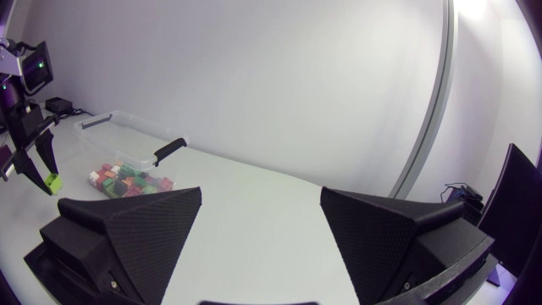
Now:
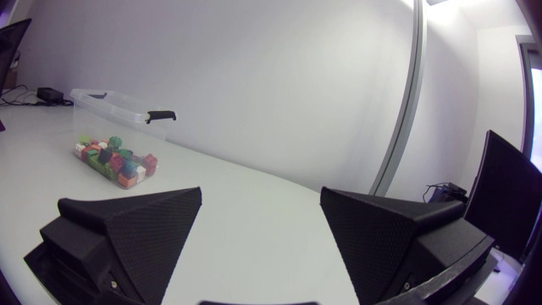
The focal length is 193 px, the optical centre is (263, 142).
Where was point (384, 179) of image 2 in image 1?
[403, 190]
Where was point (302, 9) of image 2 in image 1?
out of view
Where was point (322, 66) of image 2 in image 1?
[345, 63]
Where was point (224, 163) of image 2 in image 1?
[242, 168]
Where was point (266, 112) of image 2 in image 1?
[285, 114]
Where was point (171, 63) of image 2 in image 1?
[180, 64]
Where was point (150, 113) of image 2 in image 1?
[157, 155]
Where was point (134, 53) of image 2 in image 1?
[139, 55]
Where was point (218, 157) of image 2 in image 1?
[235, 160]
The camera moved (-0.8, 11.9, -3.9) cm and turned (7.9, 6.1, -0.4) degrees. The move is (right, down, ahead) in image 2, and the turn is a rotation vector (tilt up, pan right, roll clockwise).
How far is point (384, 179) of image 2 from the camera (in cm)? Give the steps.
Match in image 1: (403, 190)
Lens distortion: too large to triangulate
Depth by eye ≈ 62.5 cm
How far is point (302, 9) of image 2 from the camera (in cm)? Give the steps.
Match in image 1: out of view, so can't triangulate
Depth by eye ≈ 70.3 cm
